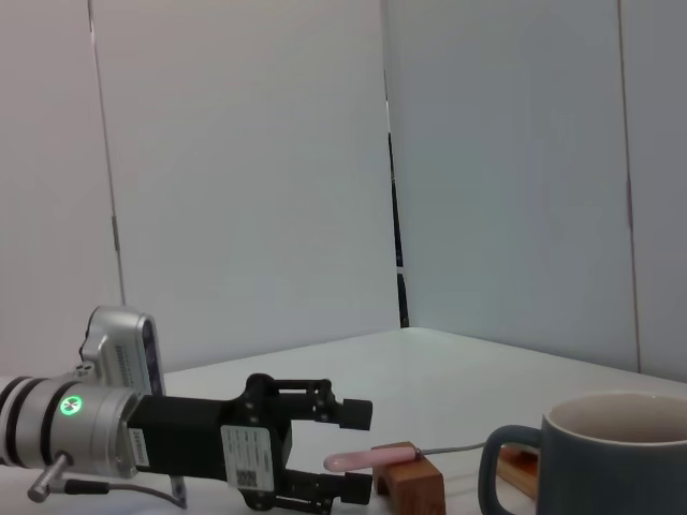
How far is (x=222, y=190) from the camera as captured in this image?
0.890m

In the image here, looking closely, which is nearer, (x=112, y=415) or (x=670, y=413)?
(x=670, y=413)

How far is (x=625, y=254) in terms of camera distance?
675 millimetres

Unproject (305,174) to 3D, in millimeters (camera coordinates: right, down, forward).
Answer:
(-66, -124, 946)

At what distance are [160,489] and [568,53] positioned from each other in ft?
1.952

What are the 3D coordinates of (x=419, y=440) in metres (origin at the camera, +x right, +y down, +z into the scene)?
(0.055, 0.146, 0.523)

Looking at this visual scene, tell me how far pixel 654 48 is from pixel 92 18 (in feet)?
2.114

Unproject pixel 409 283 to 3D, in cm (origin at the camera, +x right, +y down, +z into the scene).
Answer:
(9.3, 3.9, 102.4)

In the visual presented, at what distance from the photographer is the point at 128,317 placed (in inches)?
16.83

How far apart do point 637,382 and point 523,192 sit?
263 mm

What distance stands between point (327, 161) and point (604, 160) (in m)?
0.409

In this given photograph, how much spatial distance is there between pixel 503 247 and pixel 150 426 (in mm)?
558

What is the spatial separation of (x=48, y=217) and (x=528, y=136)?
1.923 ft

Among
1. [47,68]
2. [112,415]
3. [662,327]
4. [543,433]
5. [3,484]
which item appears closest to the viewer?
[543,433]

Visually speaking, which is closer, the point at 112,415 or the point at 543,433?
the point at 543,433

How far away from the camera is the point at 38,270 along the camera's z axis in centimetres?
79.0

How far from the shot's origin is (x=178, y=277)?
86.5 cm

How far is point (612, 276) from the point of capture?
27.19 inches

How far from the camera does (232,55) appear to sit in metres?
0.893

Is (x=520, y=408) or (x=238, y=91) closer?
(x=520, y=408)

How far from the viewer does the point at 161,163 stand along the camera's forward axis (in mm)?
853

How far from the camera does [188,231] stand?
0.870 metres

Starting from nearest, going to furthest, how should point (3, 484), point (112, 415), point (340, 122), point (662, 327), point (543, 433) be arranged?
point (543, 433), point (112, 415), point (3, 484), point (662, 327), point (340, 122)
